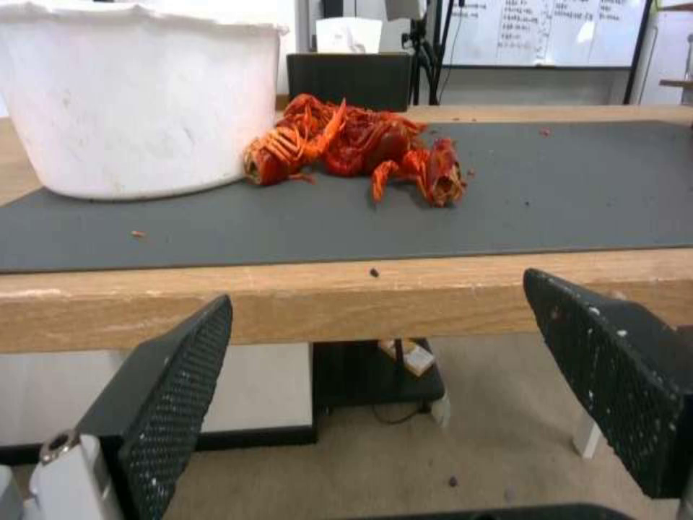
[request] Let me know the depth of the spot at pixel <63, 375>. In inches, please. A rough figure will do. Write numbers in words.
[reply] thirty-seven inches
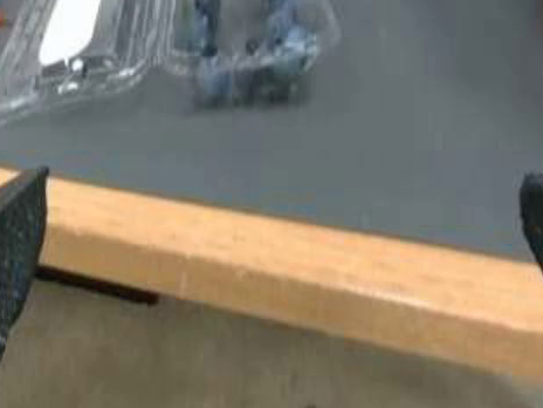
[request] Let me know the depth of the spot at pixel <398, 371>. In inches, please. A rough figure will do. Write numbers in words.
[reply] forty-eight inches
